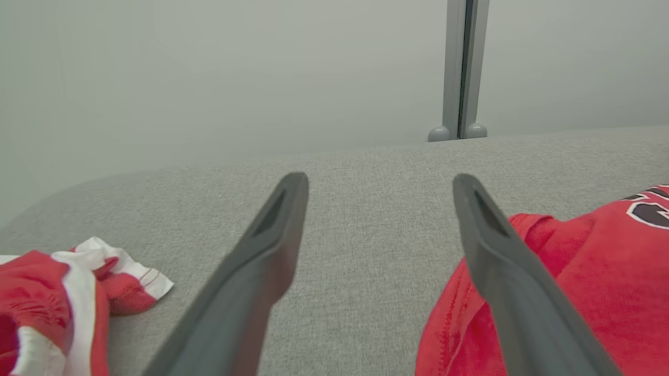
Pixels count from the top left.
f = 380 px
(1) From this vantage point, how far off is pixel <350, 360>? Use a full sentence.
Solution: The depth at pixel <350, 360> is 0.202 m.
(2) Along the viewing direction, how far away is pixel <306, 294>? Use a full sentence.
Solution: The estimated depth of pixel <306, 294> from the camera is 0.242 m.
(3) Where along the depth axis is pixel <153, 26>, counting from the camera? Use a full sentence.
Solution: Pixel <153, 26> sits 0.590 m from the camera.
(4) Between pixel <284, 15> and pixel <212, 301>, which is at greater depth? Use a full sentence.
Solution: Looking at pixel <284, 15> and pixel <212, 301>, the one further back is pixel <284, 15>.
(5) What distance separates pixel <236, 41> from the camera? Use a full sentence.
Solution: Seen from the camera, pixel <236, 41> lies at a depth of 0.598 m.
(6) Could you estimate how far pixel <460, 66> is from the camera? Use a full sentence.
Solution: The photo places pixel <460, 66> at a depth of 0.609 m.
